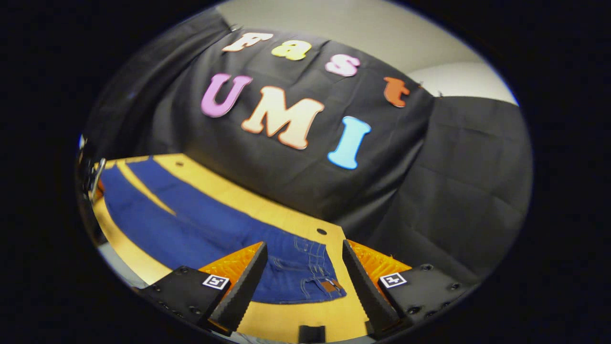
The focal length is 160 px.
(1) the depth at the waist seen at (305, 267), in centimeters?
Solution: 39.8 cm
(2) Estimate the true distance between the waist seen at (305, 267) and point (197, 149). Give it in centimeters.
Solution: 87.3 cm
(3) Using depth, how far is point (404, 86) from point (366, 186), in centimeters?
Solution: 77.4 cm
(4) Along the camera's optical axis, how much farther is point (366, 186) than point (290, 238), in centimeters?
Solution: 28.6 cm
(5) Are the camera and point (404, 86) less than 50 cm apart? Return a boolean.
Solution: False
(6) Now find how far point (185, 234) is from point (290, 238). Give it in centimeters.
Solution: 37.5 cm
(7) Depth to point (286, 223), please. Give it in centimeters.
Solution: 65.7 cm
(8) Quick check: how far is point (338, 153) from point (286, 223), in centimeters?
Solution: 47.2 cm
